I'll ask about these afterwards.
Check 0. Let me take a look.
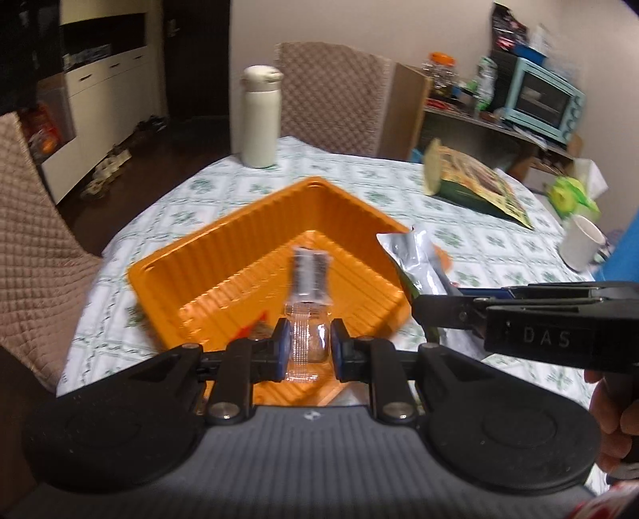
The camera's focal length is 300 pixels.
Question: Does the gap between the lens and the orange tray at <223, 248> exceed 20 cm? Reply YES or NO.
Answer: YES.

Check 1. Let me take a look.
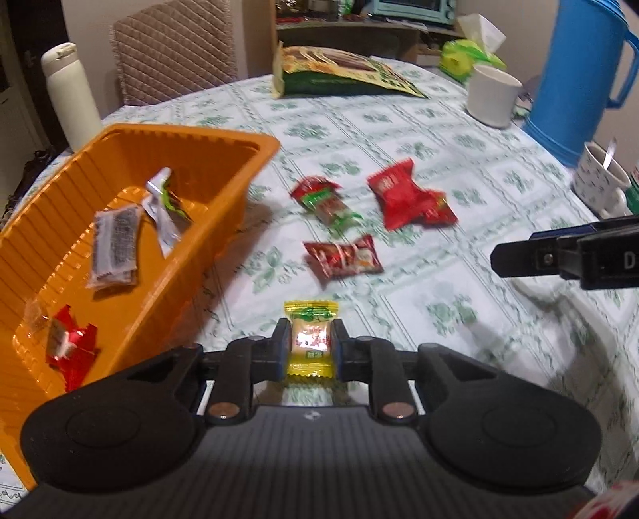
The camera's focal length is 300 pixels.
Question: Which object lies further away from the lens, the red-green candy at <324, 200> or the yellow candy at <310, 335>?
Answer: The red-green candy.

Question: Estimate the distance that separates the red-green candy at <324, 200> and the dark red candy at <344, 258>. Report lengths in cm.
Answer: Roughly 5.9 cm.

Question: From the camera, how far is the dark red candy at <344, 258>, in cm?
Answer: Roughly 20.1 cm.

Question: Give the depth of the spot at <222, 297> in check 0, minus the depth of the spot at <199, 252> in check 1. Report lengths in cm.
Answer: 14.4 cm.

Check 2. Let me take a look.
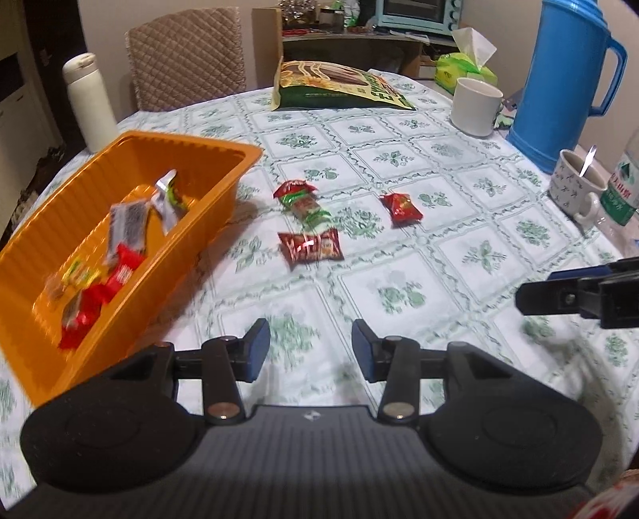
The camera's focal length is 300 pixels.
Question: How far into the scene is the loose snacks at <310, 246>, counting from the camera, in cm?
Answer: Roughly 24.6 cm.

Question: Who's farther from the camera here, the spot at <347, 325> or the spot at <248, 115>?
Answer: The spot at <248, 115>.

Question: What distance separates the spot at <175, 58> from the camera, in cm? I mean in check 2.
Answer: Roughly 82.7 cm.

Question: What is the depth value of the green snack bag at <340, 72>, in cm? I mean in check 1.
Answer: Roughly 39.0 cm.

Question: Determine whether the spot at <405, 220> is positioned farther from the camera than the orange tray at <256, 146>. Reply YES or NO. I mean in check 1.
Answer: YES.

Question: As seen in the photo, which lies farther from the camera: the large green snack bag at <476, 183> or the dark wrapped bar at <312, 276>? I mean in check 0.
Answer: The large green snack bag.

